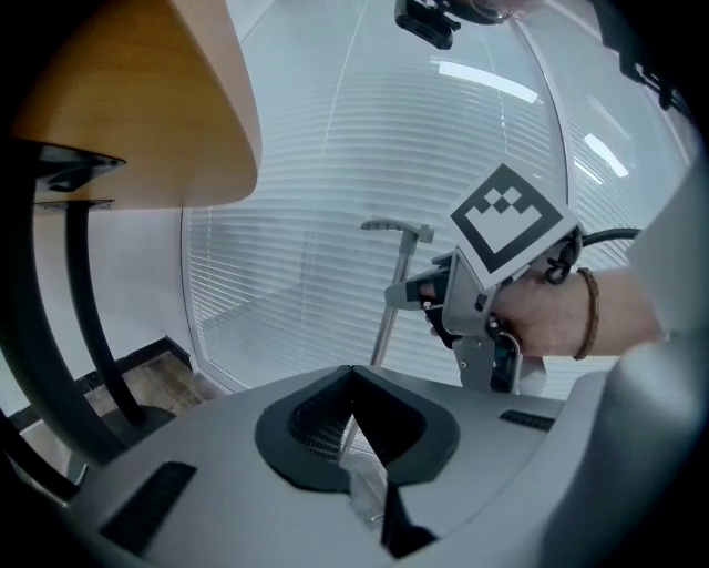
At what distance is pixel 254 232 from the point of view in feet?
1.227

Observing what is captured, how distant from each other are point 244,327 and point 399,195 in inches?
21.58

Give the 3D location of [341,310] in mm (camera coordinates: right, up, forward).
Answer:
(-26, -59, 355)

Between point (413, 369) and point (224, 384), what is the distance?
783 millimetres

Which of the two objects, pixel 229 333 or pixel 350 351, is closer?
pixel 350 351

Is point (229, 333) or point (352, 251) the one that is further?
point (229, 333)

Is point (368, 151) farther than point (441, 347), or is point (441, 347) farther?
point (441, 347)

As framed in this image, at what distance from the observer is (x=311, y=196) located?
321 millimetres

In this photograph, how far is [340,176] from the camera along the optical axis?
0.979ft

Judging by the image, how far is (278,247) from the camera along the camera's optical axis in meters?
0.364

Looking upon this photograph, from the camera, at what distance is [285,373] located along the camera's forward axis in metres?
0.448

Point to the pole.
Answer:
(388, 316)

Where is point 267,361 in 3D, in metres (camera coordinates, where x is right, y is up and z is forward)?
(-0.269, -0.245, 0.459)

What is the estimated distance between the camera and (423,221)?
0.915ft

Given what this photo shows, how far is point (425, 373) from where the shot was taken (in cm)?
33.4

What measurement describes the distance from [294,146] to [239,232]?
0.838ft

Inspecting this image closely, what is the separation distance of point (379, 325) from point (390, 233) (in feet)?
0.610

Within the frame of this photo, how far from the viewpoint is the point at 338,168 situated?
0.295m
